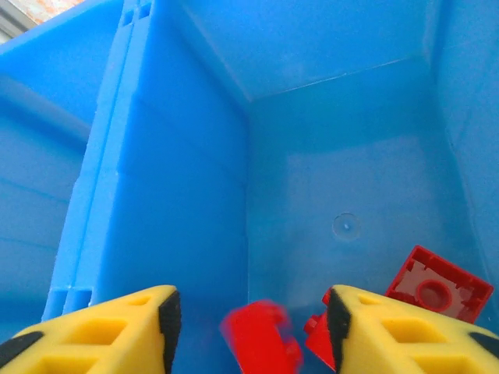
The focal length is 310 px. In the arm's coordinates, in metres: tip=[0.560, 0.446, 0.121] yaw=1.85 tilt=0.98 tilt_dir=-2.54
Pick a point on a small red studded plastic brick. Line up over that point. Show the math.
Small red studded plastic brick: pixel (317, 342)
Where the gripper would land: (311, 310)
Gap right in the image ≈ 0.005 m
Gap up in the image ≈ -0.013 m
Image right, in the arm's axes = (cos(yaw), sin(yaw)) = (cos(1.85), sin(1.85)) = (-0.276, 0.961)
Image up, in the arm's axes = (-sin(yaw), cos(yaw)) = (-0.961, -0.276)
Move = gap right × image right + gap up × image up = 0.005 × (-0.276, 0.961) + (-0.013) × (-0.961, -0.276) = (0.011, 0.008) m
Target = tip + move = (0.560, 0.446) + (0.011, 0.008) = (0.571, 0.454) m
Distance to move = √(0.011² + 0.008²) = 0.014 m
Lined up before moving (within 0.02 m)? 0.014 < 0.02, so yes
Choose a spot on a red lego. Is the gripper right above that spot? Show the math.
Red lego: pixel (429, 282)
Where the gripper would land: (311, 310)
Gap right in the image ≈ 0.054 m
Gap up in the image ≈ 0.011 m
Image right, in the arm's axes = (cos(yaw), sin(yaw)) = (cos(1.85), sin(1.85)) = (-0.276, 0.961)
Image up, in the arm's axes = (-sin(yaw), cos(yaw)) = (-0.961, -0.276)
Move = gap right × image right + gap up × image up = 0.054 × (-0.276, 0.961) + 0.011 × (-0.961, -0.276) = (-0.025, 0.049) m
Target = tip + move = (0.560, 0.446) + (-0.025, 0.049) = (0.535, 0.495) m
Distance to move = √((-0.025)² + 0.049²) = 0.055 m
Lined up (within 0.02 m)? 0.055 ≥ 0.02, so no
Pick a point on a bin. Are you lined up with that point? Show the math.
Bin: pixel (279, 146)
Where the gripper would land: (311, 310)
Gap right in the image ≈ -0.018 m
Gap up in the image ≈ 0.110 m
Image right, in the arm's axes = (cos(yaw), sin(yaw)) = (cos(1.85), sin(1.85)) = (-0.276, 0.961)
Image up, in the arm's axes = (-sin(yaw), cos(yaw)) = (-0.961, -0.276)
Move = gap right × image right + gap up × image up = -0.018 × (-0.276, 0.961) + 0.110 × (-0.961, -0.276) = (-0.101, -0.048) m
Target = tip + move = (0.560, 0.446) + (-0.101, -0.048) = (0.459, 0.398) m
Distance to move = √((-0.101)² + (-0.048)²) = 0.112 m
Lined up (within 0.02 m)? 0.112 ≥ 0.02, so no
